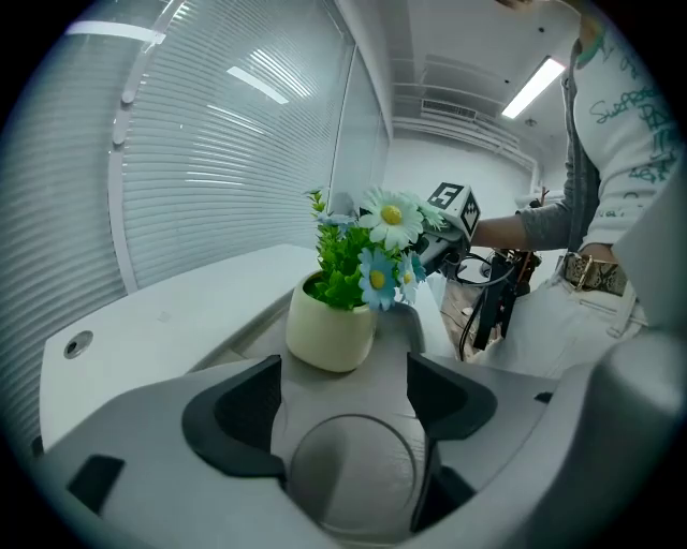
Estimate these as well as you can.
### How far does the camera sit from the point at (450, 254)?
232 mm

### Along the viewing direction, how far away is the point at (233, 280)?
336 mm

### how far apart the point at (233, 280) and the point at (422, 153)
3652 mm

### How far apart are the point at (200, 201) and the point at (277, 178) in real space, point to point?
364 mm

